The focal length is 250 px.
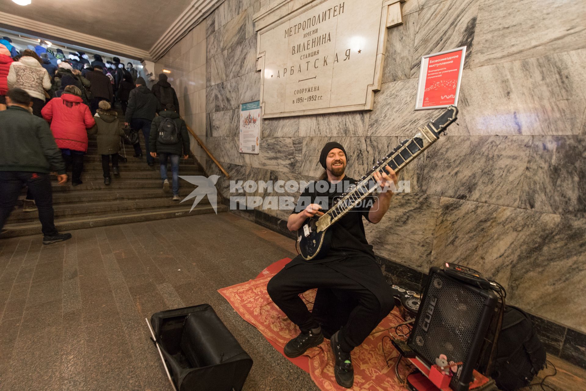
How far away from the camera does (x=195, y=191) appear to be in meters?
5.93

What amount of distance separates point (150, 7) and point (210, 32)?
1.90m

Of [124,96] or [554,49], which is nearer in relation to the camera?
[554,49]

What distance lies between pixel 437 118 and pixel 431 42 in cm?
153

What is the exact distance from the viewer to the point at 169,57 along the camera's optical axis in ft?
27.9

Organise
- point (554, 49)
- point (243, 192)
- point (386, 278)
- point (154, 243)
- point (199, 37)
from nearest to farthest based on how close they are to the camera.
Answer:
point (554, 49)
point (386, 278)
point (154, 243)
point (243, 192)
point (199, 37)

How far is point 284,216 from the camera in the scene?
14.2ft

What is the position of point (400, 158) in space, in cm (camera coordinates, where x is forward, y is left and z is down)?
(154, -67, -23)

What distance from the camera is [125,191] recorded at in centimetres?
493

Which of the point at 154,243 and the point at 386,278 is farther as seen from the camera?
the point at 154,243

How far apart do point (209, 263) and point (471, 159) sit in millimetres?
3023

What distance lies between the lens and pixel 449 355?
54.0 inches

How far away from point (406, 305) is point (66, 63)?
8.21 m

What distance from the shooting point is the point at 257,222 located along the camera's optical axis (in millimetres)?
4969

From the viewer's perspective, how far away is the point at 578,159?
68.6 inches

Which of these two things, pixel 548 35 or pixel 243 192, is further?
pixel 243 192

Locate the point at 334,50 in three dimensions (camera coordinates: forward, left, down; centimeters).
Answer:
(322, -54, -189)

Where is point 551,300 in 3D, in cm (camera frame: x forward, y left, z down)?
(187, -196, 79)

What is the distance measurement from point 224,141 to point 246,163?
3.71 feet

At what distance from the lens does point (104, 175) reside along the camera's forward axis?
4.88 metres

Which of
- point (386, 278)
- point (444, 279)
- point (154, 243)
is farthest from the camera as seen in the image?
point (154, 243)

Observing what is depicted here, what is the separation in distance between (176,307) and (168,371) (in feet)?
3.17

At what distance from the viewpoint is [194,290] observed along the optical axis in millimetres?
2500
